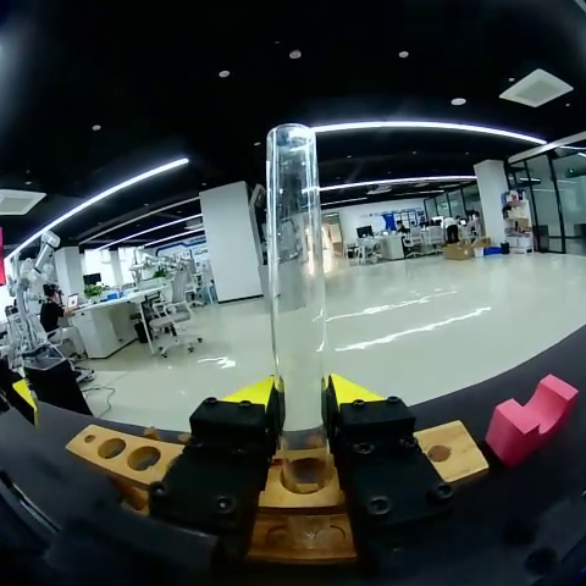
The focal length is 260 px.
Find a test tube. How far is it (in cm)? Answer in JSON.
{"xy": [294, 238], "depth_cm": 10.0}
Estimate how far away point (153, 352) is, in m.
2.607
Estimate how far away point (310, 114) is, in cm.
295.5
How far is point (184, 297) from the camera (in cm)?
289.2
